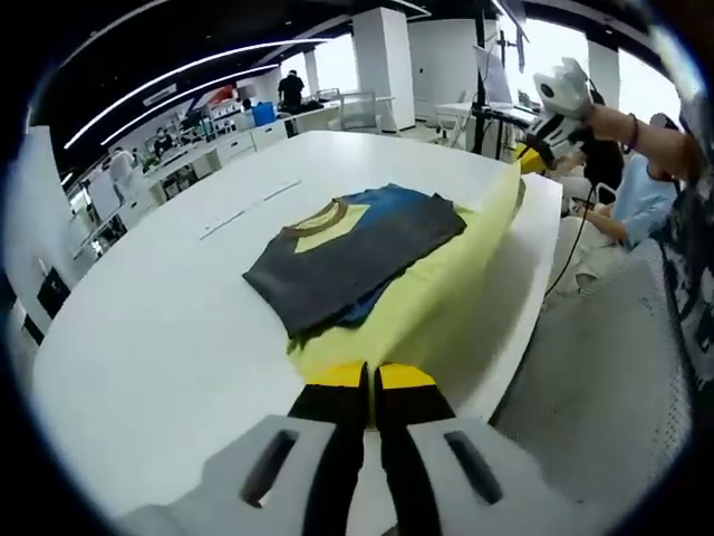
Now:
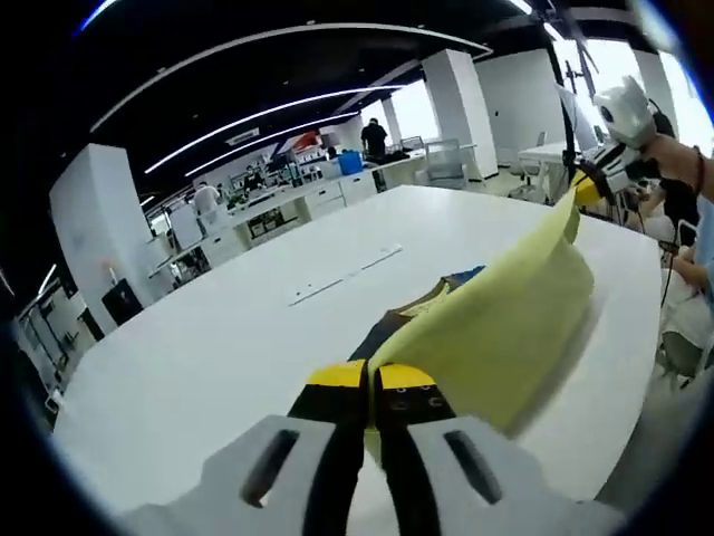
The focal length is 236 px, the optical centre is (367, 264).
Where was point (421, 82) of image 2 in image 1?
[348, 36]
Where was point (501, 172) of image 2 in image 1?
[418, 125]
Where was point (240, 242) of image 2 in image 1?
[154, 202]
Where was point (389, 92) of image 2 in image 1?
[314, 45]
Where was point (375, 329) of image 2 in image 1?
[272, 243]
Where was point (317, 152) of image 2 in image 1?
[232, 105]
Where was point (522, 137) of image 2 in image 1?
[443, 94]
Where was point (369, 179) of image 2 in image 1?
[281, 128]
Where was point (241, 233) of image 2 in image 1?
[156, 194]
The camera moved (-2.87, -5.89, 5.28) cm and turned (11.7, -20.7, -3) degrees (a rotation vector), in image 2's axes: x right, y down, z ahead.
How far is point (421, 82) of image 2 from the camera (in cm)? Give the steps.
Match in image 1: (348, 36)
Lens distortion: too large to triangulate
Depth by eye ≈ 393.2 cm
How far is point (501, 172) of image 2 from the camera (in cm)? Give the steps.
Match in image 1: (418, 125)
Lens distortion: too large to triangulate
Depth by eye ≈ 383.0 cm
